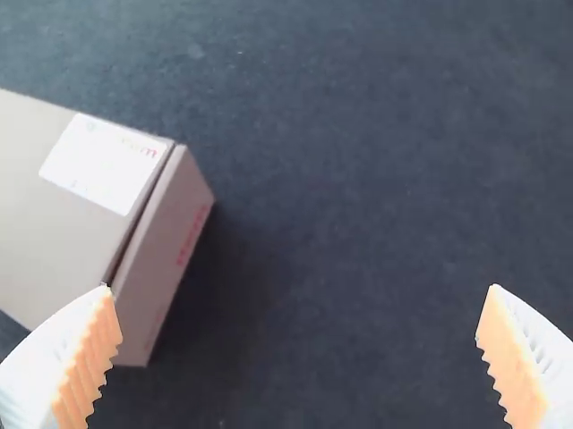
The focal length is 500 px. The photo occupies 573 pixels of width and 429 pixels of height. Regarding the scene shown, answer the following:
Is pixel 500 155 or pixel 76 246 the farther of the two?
pixel 500 155

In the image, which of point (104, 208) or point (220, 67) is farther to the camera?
point (220, 67)

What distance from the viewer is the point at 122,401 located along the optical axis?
11.77 inches

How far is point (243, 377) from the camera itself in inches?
11.92

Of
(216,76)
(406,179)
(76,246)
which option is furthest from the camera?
(216,76)

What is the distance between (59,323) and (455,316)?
26.0 centimetres

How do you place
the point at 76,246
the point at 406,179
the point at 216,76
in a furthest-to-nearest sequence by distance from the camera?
the point at 216,76 > the point at 406,179 > the point at 76,246

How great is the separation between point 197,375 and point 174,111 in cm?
19.9

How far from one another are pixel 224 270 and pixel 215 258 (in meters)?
0.010

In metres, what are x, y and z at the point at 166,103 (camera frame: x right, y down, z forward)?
(-0.099, -0.096, 0.368)

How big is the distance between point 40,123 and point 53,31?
20.9 cm

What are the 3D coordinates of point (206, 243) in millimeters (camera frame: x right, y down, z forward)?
(-59, 12, 332)

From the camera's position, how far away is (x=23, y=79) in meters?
0.388

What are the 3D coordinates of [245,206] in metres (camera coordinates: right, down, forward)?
(-0.032, -0.013, 0.338)

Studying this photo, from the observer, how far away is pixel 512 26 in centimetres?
38.7

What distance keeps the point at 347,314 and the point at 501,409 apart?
0.130m

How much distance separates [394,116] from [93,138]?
0.216m

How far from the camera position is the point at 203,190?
312 mm

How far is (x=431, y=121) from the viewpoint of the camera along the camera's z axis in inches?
13.96

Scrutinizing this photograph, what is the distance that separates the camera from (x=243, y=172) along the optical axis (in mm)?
346

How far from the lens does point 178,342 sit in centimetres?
31.1

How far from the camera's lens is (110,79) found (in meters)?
0.379

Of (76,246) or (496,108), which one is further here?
(496,108)
